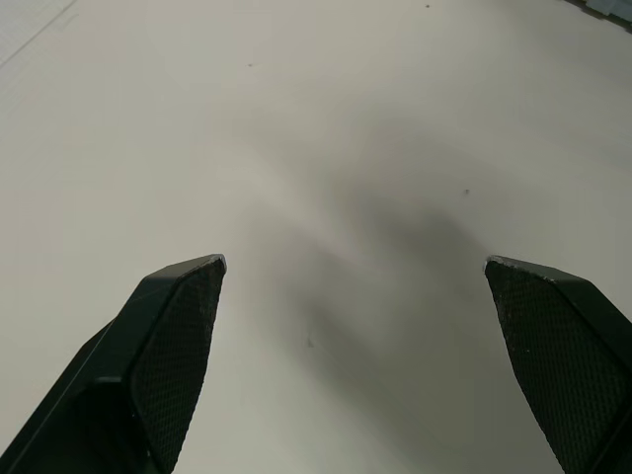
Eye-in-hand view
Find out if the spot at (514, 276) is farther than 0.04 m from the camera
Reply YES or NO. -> YES.
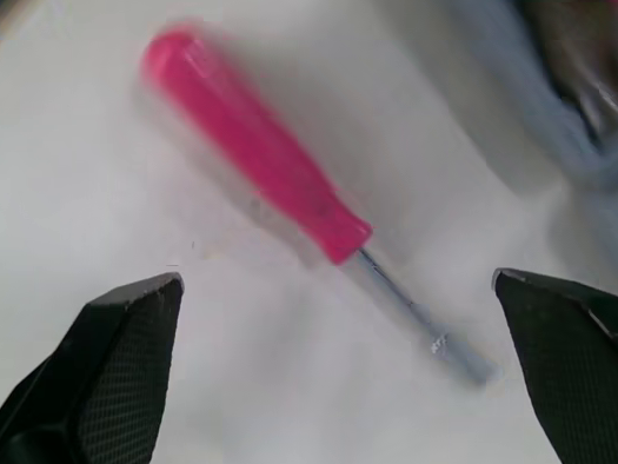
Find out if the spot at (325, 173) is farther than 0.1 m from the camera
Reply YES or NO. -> YES.
